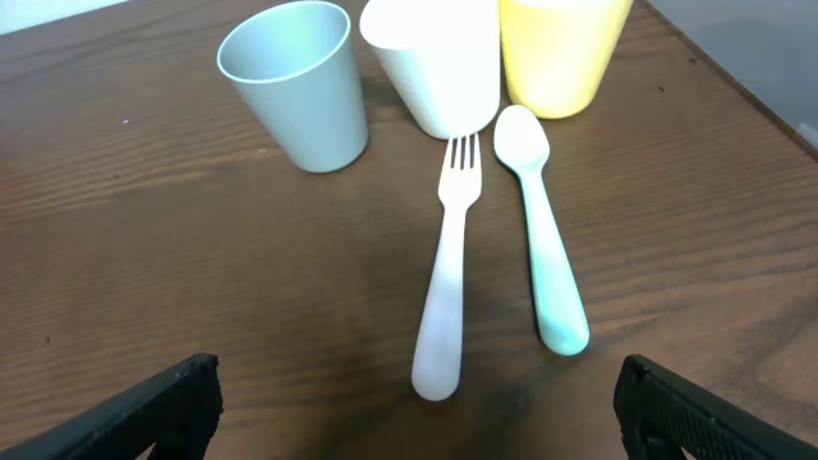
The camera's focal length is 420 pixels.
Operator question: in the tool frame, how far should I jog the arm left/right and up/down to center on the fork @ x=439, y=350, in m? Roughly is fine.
Right: 0.01m; down: 0.06m
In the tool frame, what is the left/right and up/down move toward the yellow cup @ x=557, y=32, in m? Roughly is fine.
Right: 0.08m; up: 0.07m
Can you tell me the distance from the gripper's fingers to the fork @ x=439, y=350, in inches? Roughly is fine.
4in
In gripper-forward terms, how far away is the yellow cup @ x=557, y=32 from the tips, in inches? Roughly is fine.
7in
